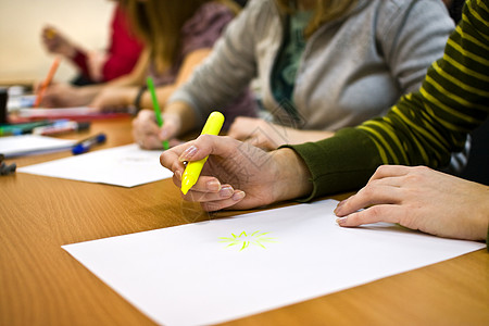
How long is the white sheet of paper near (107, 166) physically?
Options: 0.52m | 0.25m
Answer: 0.25m
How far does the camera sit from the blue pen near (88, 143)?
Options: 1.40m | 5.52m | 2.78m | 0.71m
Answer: 1.40m
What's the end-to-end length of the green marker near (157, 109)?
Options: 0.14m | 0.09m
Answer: 0.14m
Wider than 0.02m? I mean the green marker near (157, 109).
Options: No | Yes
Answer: No
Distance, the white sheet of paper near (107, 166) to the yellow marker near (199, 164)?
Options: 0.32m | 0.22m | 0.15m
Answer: 0.32m
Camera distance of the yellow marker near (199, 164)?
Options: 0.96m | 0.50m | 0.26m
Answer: 0.96m
